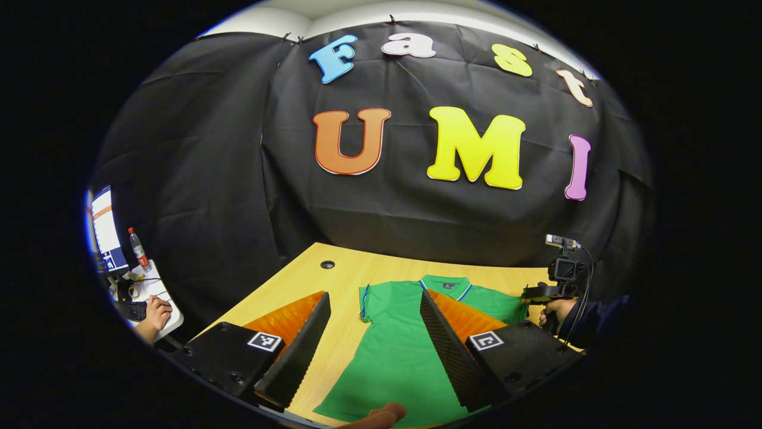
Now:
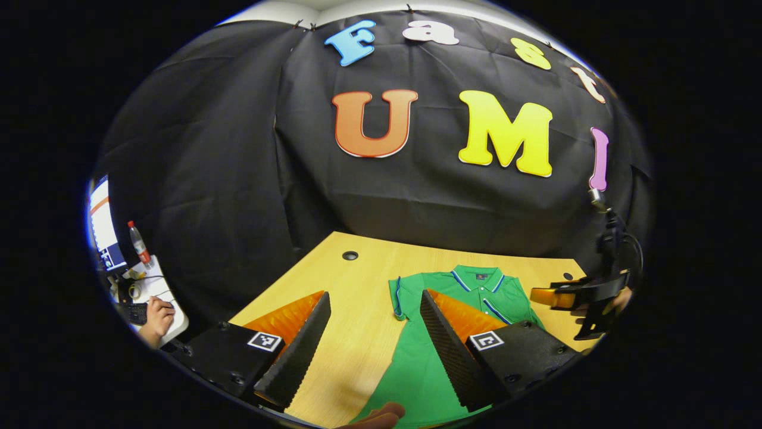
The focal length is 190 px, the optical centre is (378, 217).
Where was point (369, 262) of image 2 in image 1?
[344, 271]
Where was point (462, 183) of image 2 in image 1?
[431, 198]
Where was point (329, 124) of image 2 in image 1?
[310, 143]
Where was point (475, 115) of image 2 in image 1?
[444, 131]
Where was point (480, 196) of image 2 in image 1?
[448, 210]
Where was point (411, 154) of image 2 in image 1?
[383, 171]
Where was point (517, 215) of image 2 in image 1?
[487, 227]
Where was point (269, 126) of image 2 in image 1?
[257, 142]
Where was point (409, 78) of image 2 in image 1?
[384, 95]
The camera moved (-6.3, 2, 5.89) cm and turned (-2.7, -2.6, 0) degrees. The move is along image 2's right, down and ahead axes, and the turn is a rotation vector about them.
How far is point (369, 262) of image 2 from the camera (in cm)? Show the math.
Match in image 1: (344, 271)
Lens distortion: too large to triangulate
Depth ≈ 58.5 cm
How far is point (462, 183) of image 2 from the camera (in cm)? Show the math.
Match in image 1: (431, 198)
Lens distortion: too large to triangulate
Depth ≈ 56.6 cm
